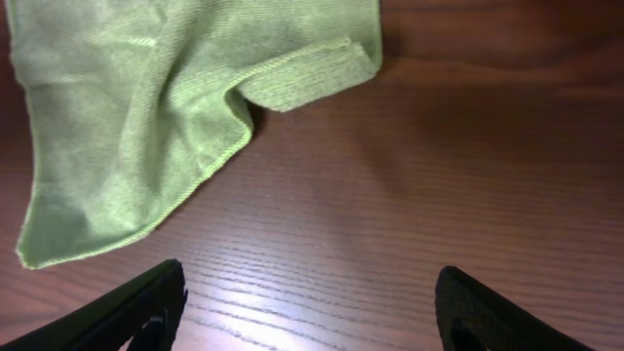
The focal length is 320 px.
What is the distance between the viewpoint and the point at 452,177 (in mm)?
186

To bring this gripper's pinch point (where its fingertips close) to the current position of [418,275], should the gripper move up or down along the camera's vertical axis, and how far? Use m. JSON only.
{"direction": "down", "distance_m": 0.026}

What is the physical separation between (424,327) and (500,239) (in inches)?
2.67

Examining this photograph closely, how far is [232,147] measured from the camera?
201mm

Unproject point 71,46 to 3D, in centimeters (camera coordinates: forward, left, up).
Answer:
(23.5, 17.8, 9.6)

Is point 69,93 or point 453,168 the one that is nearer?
point 453,168

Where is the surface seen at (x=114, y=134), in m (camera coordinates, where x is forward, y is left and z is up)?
(0.227, 0.141, 0.029)

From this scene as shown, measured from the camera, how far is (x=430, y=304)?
0.186m

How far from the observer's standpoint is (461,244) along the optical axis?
18.4 cm

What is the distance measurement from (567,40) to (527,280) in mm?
136

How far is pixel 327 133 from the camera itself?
20.1 cm

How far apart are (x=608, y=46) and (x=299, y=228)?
202 mm

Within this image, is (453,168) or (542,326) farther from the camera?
(453,168)

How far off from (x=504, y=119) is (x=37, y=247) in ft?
0.996

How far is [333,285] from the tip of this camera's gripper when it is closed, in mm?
110

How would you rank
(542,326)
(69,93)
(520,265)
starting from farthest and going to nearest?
1. (69,93)
2. (520,265)
3. (542,326)

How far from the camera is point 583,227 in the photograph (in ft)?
0.564

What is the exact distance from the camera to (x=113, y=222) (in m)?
0.219

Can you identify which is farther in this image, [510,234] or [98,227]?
[98,227]

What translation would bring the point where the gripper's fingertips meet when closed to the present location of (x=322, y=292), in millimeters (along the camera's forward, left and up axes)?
(104, -8, -40)

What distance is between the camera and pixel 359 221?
0.642 ft

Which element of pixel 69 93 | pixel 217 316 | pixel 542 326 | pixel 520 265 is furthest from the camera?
pixel 69 93

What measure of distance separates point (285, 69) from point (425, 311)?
0.159 metres

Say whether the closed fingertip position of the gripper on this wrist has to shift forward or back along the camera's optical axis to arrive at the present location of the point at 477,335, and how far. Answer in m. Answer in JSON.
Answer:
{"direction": "back", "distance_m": 0.020}

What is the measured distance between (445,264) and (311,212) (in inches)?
3.36

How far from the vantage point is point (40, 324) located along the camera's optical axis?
241 millimetres

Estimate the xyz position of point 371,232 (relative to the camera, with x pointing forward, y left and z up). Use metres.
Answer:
(0.194, -0.038, -0.036)
